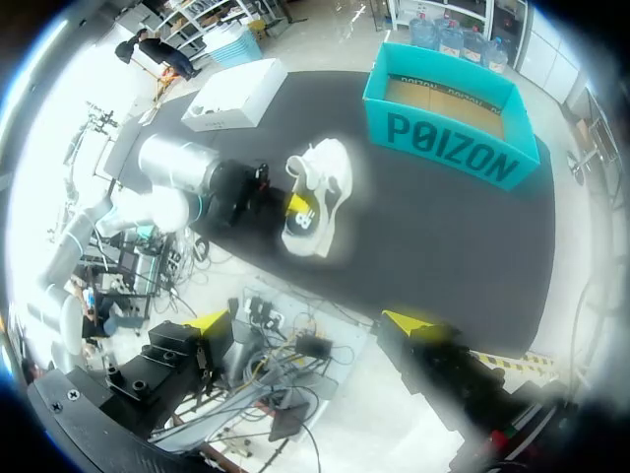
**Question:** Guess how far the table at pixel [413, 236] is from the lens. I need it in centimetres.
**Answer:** Somewhere near 41 cm.

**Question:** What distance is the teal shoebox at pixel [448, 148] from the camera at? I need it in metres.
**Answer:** Approximately 0.34 m.

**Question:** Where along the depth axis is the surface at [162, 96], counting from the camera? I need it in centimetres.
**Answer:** Looks like 296 cm.

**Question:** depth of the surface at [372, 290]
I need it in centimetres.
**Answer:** About 42 cm.

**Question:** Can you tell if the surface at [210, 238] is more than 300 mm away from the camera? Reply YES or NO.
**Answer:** YES

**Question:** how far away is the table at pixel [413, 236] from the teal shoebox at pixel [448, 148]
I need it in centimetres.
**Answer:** Best guess: 22 cm.

